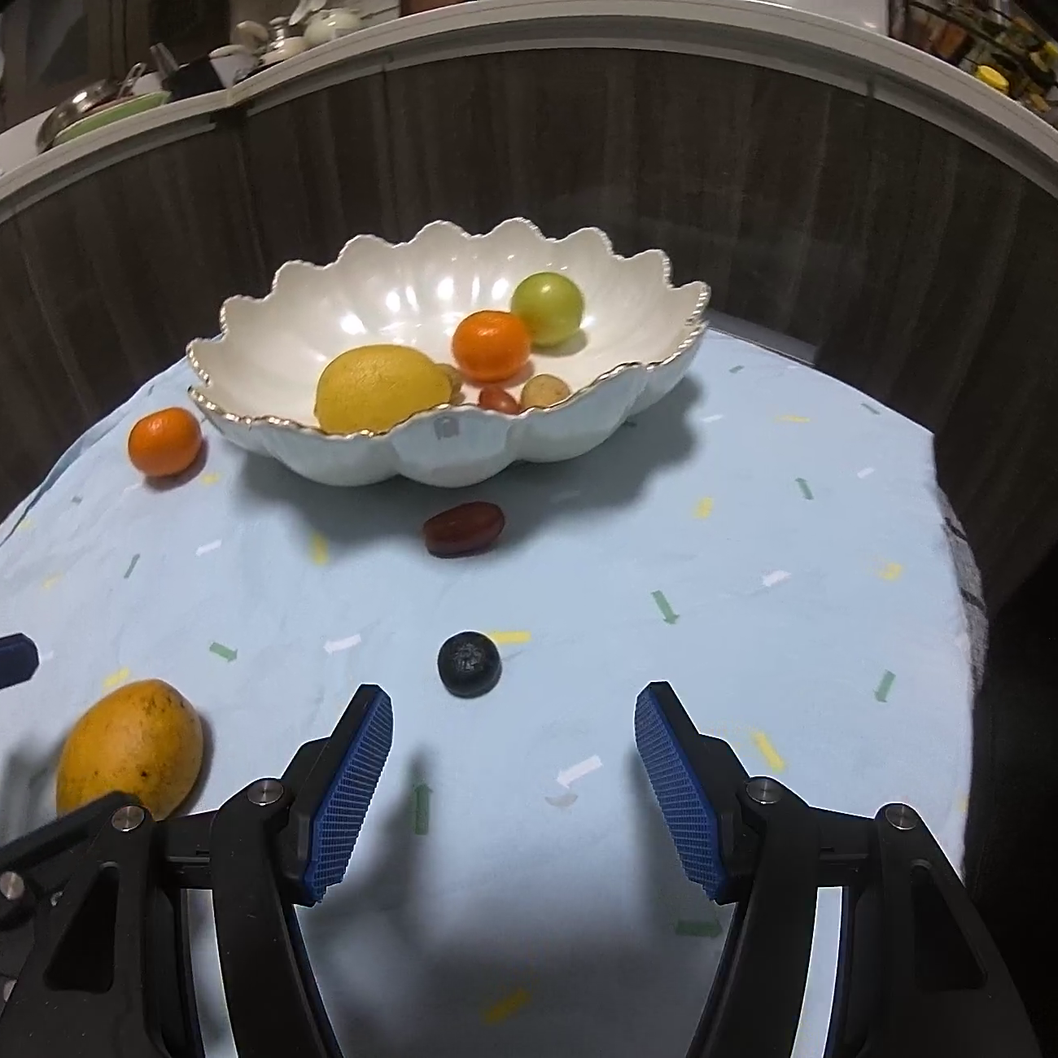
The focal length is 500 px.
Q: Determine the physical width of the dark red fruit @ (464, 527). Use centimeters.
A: 2.1cm or so.
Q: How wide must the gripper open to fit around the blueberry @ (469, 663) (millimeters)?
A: It's about 21mm across.
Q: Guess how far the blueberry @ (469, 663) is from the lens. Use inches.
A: Estimated at 6.3in.
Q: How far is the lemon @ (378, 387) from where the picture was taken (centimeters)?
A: That's 19.7cm.
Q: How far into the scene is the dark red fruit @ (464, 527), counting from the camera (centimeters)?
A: I'd say 19.7cm.
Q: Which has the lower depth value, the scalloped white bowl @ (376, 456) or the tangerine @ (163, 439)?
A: The scalloped white bowl.
